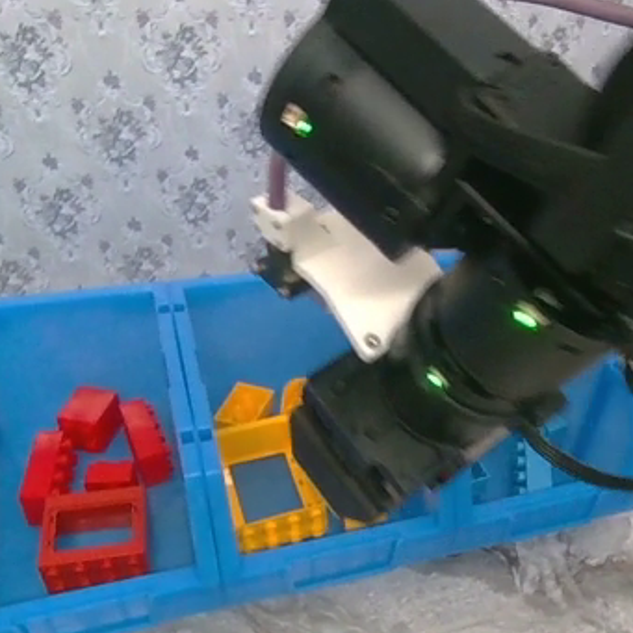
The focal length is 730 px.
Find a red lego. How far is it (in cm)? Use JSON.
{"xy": [52, 455], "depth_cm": 51.4}
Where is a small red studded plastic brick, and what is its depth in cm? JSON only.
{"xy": [90, 418], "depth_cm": 53.9}
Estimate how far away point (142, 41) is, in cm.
57.3
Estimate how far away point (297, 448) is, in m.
0.32
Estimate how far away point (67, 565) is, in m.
0.45
